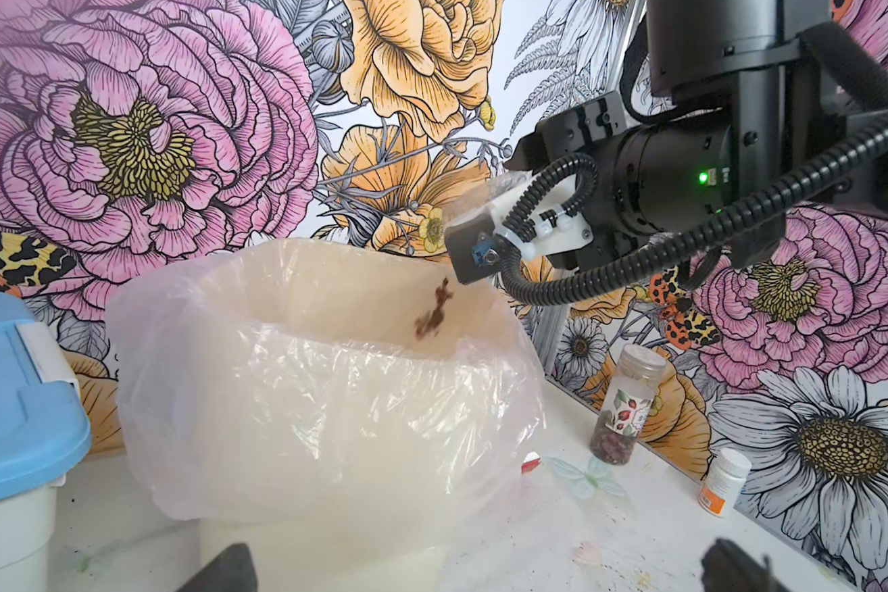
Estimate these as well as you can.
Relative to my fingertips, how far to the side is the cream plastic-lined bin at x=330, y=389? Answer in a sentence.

Measured left/right from the fingertips, the cream plastic-lined bin at x=330, y=389 sits 0.081 m to the left.

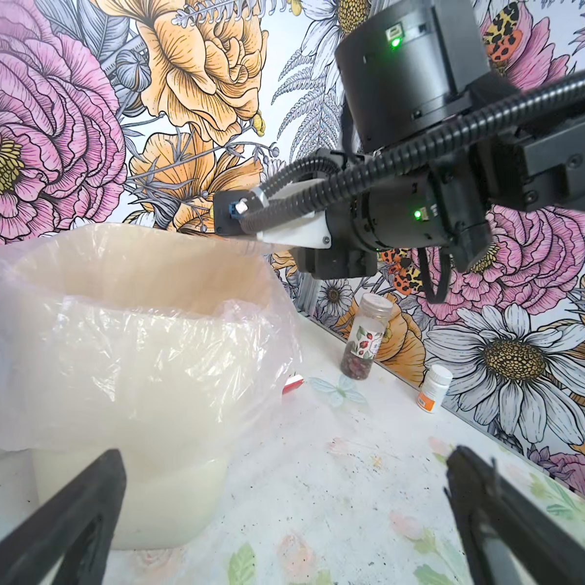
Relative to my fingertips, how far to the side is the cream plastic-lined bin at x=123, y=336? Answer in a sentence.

Measured left/right from the fingertips, the cream plastic-lined bin at x=123, y=336 sits 0.112 m to the left.

